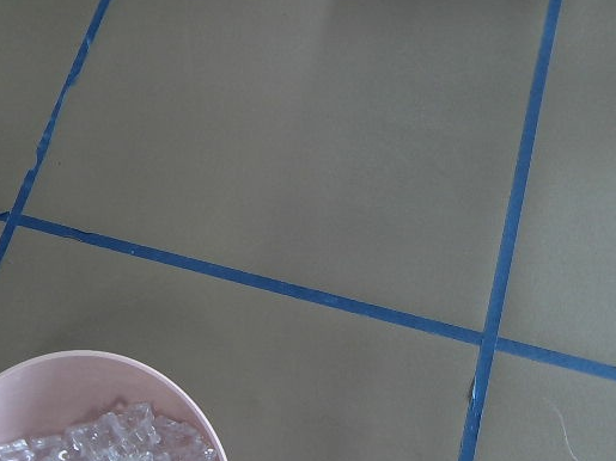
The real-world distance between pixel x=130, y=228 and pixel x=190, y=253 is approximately 2 inches.
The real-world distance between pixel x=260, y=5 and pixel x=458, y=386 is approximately 15 inches.
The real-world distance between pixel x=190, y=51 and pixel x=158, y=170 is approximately 5 inches.
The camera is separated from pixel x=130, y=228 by 18 inches.
